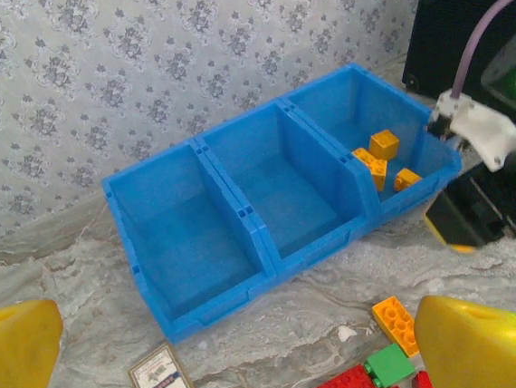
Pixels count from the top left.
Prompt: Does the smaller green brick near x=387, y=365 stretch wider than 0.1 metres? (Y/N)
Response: N

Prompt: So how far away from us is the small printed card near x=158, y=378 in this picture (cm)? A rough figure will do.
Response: 42

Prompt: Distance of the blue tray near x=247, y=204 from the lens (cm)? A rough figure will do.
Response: 45

